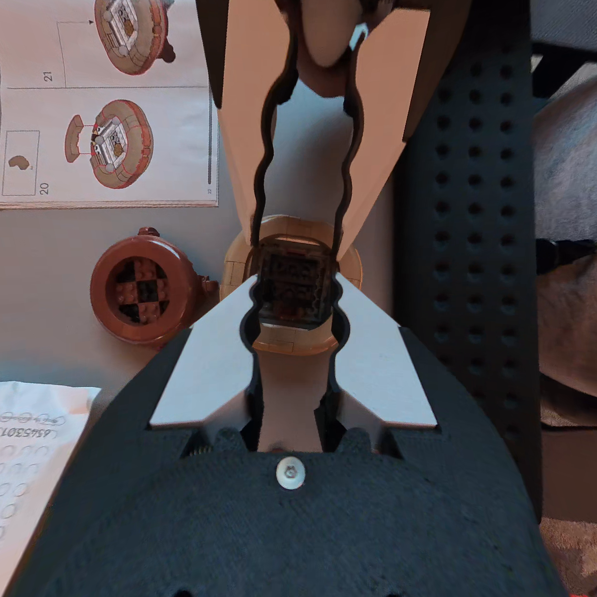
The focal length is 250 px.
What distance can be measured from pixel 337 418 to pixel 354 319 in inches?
1.44

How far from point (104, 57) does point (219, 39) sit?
0.192m

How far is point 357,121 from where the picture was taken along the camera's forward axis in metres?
0.113

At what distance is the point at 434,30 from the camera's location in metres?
0.094

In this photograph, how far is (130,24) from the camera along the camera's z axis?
0.203 m

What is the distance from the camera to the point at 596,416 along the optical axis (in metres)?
0.326

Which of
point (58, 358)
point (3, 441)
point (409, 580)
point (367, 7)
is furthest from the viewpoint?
point (58, 358)

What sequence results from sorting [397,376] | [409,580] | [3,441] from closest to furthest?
[409,580] < [397,376] < [3,441]

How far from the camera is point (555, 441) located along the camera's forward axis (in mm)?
274

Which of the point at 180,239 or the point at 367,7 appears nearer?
the point at 367,7

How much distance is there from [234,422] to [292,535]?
0.110 ft

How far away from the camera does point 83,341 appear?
0.193 m

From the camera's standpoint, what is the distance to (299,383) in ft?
0.629

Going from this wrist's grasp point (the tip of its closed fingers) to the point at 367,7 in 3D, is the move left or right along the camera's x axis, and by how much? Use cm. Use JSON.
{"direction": "right", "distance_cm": 2.8}

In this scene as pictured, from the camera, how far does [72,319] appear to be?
0.194m

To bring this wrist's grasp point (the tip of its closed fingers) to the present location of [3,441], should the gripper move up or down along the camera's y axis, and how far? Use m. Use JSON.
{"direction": "down", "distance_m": 0.098}

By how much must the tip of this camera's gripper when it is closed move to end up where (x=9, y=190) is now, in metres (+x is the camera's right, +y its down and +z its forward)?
(-0.231, -0.072, 0.048)

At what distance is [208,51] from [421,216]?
153 mm

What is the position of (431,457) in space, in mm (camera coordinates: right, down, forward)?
(30, 35, 56)

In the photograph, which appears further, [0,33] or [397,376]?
[0,33]

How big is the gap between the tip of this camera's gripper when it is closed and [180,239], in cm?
10.9

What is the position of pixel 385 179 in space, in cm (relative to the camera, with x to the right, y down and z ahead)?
(4.2, -5.7, 12.1)

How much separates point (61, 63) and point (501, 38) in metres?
0.347

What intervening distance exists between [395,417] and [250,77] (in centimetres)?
13.5

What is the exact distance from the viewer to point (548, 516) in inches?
10.51

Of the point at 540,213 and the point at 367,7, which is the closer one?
the point at 367,7

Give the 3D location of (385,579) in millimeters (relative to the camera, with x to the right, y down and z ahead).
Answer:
(13, 43, 38)
